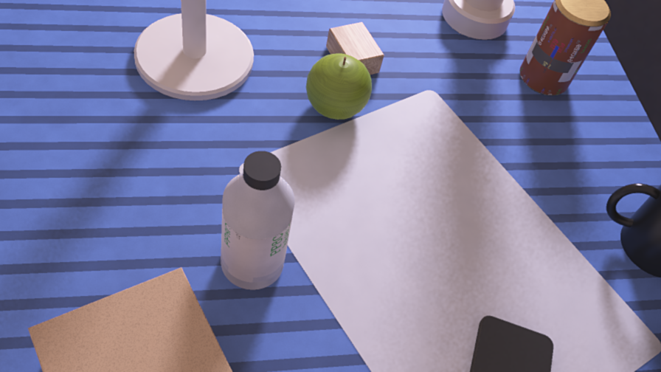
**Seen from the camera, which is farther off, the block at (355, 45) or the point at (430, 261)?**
block at (355, 45)

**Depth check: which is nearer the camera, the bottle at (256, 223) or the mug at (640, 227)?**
bottle

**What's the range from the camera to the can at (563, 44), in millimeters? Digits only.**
794

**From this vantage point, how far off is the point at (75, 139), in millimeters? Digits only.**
717

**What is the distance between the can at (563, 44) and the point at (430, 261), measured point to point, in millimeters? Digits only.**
314

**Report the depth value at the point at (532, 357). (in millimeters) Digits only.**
636

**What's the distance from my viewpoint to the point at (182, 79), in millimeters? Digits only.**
771

